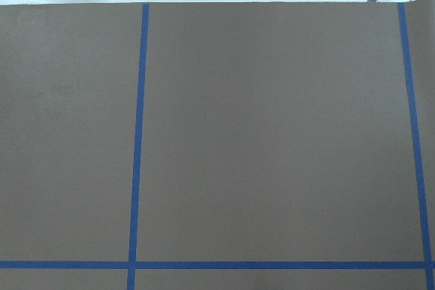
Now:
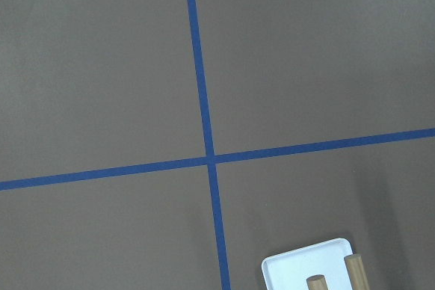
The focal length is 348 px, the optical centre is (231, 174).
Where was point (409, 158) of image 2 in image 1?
[307, 286]
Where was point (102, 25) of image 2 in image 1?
[62, 137]
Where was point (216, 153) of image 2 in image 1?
[137, 260]
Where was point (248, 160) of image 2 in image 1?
[164, 269]
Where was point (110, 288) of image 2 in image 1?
out of view
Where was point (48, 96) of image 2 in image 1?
[5, 191]
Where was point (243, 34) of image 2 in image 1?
[177, 158]
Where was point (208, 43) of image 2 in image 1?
[147, 163]
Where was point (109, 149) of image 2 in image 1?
[46, 244]
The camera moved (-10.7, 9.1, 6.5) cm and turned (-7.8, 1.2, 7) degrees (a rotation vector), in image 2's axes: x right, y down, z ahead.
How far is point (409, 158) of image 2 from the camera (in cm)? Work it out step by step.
Match in image 1: (307, 286)
Lens distortion: small
With the camera's turn undone = (307, 286) rotated by (7.8, -1.2, -7) degrees = (307, 226)
Parallax in x = 307 - 409 = -102 px
Pixels from centre = 307 - 231 = 76 px
Depth = (focal length * move right - pixels from centre * move ahead) / parallax = (348 * (-10.7) - 76 * 6.5) / (-102) = (-3723.6 - 494) / (-102) = -4217.6 / (-102) = 41.3 cm
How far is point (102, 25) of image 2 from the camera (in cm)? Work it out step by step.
Match in image 1: (62, 137)
Lens distortion: small
With the camera's turn undone = (62, 137) rotated by (7.8, -1.2, -7) degrees = (43, 110)
Parallax in y = 110 - 25 = 85 px
Pixels from centre = 110 - 174 = -64 px
Depth = (focal length * move down - pixels from centre * move ahead) / parallax = (348 * 9.1 - (-64) * 6.5) / 85 = (3166.8 - (-416)) / 85 = 3582.8 / 85 = 42.2 cm
